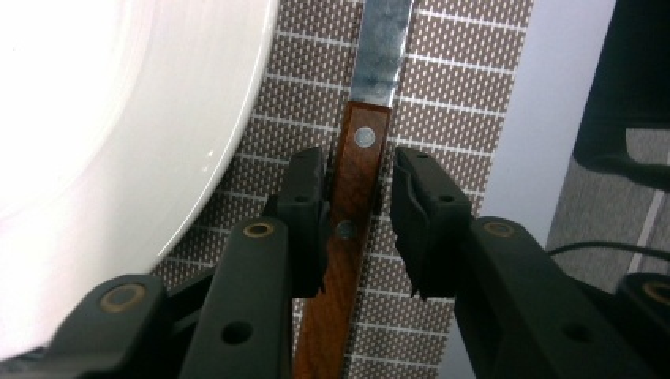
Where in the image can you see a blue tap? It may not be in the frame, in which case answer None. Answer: None
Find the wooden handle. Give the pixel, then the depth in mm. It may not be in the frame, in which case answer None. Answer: (x=348, y=237), 98 mm
